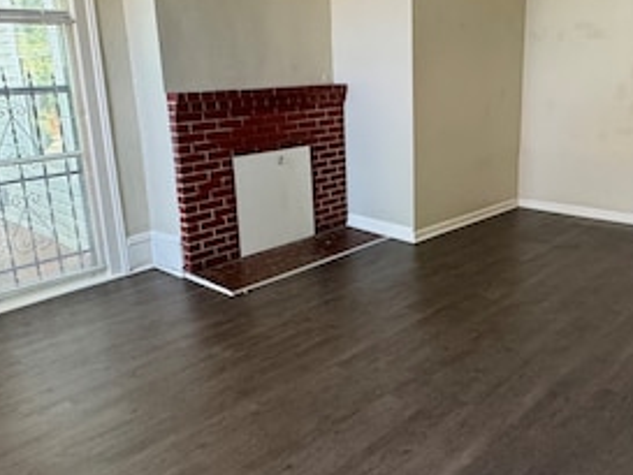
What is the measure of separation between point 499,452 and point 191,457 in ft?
3.72

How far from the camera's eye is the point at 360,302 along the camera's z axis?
140 inches

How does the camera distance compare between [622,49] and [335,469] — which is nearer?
[335,469]

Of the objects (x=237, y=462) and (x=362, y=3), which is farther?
(x=362, y=3)

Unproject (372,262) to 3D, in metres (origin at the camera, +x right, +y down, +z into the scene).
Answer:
(0.41, 0.18, 4.21)

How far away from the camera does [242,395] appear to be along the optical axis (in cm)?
269

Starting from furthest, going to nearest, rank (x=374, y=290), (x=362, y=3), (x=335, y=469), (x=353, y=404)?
(x=362, y=3) > (x=374, y=290) > (x=353, y=404) > (x=335, y=469)

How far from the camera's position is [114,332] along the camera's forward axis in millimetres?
3409

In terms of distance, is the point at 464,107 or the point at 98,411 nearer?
the point at 98,411

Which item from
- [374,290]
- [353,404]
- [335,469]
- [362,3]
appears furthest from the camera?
[362,3]

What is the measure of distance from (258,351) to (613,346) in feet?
5.76

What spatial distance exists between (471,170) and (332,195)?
119 cm

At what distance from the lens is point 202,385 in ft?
9.16

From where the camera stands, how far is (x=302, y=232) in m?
4.78

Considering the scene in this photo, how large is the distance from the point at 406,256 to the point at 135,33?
2.33 metres

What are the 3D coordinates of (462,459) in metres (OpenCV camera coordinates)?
(0.54, 0.80, 2.15)

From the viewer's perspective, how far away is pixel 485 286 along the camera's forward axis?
3.67m

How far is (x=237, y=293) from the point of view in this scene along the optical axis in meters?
3.80

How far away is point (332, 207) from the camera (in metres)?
4.95

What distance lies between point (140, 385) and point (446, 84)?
3.11 m

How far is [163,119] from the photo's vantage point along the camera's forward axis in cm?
395

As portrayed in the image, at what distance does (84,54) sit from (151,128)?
58cm

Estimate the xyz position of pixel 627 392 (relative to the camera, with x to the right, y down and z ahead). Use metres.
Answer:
(1.33, 0.66, 2.47)
